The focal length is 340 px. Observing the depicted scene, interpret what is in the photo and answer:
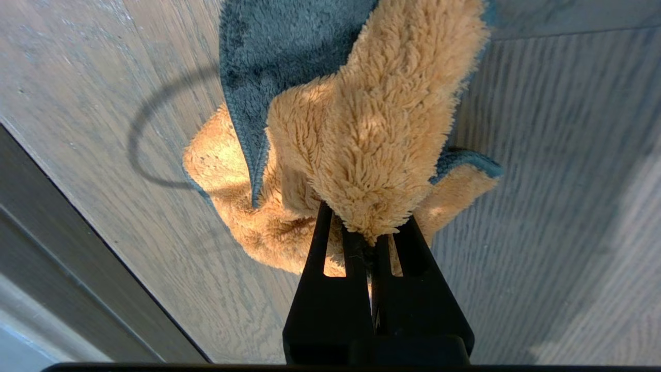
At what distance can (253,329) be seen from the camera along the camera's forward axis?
1.063ft

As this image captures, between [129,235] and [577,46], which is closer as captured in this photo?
[577,46]

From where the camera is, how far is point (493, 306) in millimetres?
231

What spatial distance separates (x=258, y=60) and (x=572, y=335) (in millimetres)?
271

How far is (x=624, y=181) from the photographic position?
0.487ft

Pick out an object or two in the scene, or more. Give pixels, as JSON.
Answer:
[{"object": "cloth", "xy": [356, 128]}]

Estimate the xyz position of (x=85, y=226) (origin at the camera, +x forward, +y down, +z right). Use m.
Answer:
(0.243, 0.024, -0.177)

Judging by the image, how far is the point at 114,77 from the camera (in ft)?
0.522

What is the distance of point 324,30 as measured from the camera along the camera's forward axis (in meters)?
0.118

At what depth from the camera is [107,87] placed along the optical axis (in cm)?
16.4

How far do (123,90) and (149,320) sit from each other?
0.751 feet

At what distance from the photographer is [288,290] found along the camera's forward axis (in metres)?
0.263

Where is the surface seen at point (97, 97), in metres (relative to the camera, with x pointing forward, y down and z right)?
(0.169, -0.048, -0.118)

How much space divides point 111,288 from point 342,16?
271mm

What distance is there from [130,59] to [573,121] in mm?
191

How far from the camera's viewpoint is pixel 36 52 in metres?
0.157

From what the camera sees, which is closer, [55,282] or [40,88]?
[40,88]

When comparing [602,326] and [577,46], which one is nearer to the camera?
[577,46]
